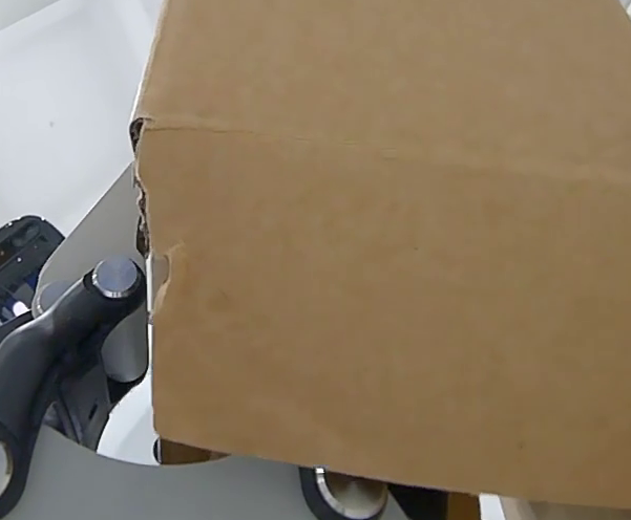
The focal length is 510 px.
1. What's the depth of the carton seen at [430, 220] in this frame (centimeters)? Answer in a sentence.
The range from the camera to the carton seen at [430, 220] is 6.4 cm.
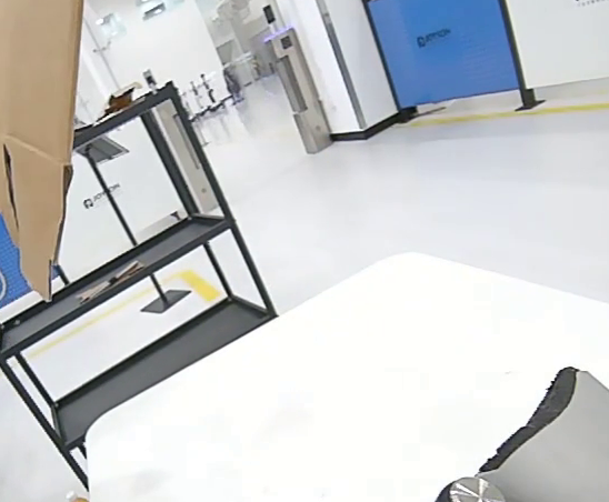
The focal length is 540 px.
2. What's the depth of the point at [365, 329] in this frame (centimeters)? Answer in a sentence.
The range from the camera to the point at [365, 329] is 71.9 cm.
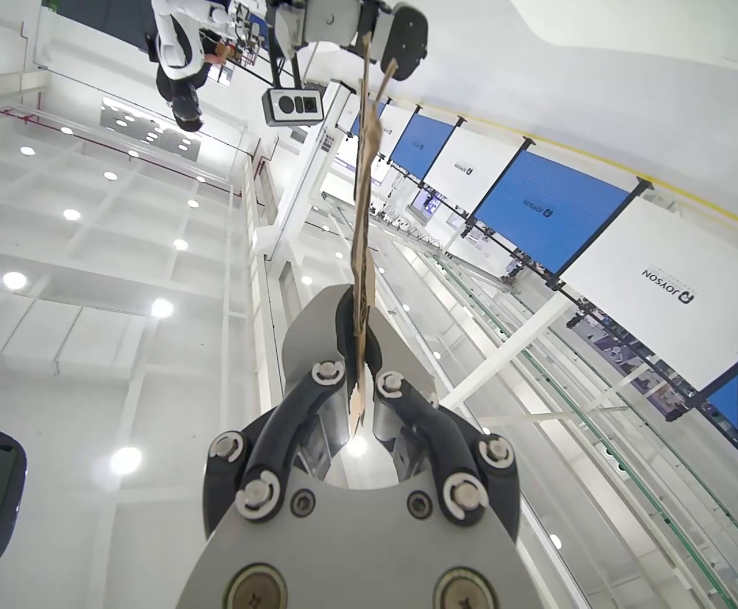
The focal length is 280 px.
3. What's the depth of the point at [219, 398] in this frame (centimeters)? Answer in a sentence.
The range from the camera to the point at [219, 398] is 407.8 cm.
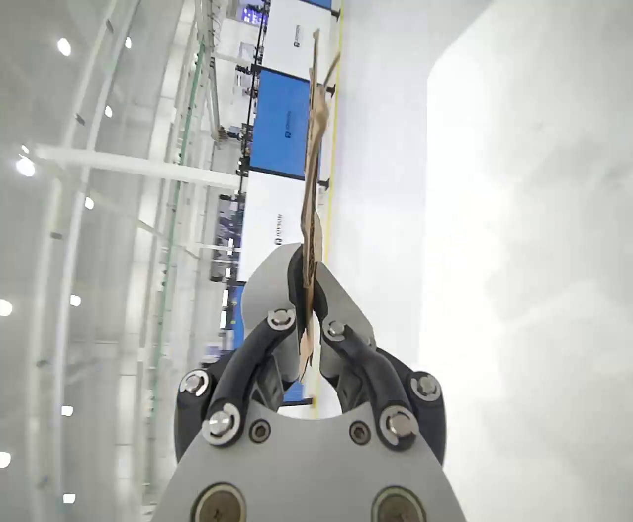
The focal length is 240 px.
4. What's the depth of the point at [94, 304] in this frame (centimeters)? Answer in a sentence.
The range from the camera to the point at [94, 304] is 356.0 cm.
